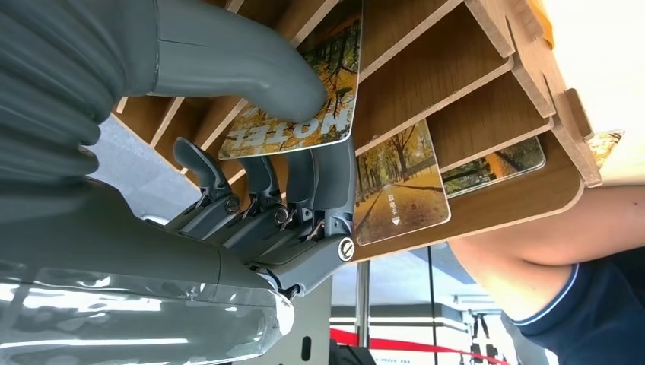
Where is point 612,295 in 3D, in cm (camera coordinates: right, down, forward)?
(26.0, 10.2, 30.2)

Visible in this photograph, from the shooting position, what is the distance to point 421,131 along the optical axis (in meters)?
0.141

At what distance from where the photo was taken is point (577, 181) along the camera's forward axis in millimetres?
112

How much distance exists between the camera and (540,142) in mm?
124

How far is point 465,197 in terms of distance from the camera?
0.480 feet

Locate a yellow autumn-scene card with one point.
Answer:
(304,125)

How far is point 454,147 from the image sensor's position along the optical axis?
0.431 ft

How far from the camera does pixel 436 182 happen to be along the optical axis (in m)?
0.133

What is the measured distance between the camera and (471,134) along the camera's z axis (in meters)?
0.127

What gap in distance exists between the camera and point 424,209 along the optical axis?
0.136 metres
